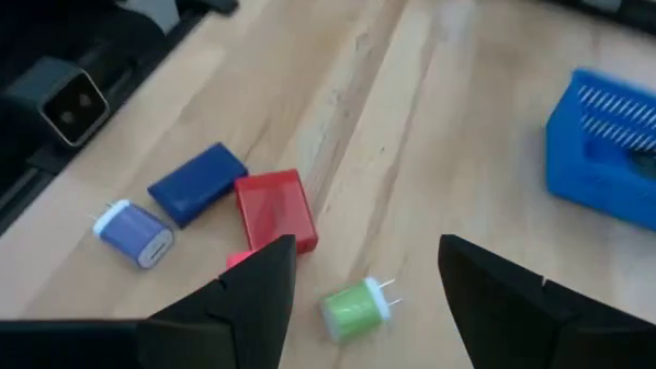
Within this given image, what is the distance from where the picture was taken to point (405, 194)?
28.5 cm

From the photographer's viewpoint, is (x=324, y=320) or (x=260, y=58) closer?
(x=324, y=320)

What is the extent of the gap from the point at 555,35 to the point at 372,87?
269mm

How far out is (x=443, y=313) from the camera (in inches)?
9.50

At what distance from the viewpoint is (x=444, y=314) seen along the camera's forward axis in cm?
24.1

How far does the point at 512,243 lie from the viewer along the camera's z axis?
0.907 feet

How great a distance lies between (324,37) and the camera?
366 mm

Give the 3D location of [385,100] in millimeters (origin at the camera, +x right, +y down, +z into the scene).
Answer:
(54, -79, 334)

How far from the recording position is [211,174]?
9.74 inches

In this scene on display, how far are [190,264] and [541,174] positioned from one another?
30.1 centimetres

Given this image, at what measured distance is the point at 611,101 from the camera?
0.32 meters

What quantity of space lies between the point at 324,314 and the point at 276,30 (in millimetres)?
280

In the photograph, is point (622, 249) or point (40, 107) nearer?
point (40, 107)

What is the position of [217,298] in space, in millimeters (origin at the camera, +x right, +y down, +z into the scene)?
(-20, 21, 65)

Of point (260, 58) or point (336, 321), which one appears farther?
point (260, 58)

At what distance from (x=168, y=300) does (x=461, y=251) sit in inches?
7.68

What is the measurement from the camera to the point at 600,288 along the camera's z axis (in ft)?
0.88
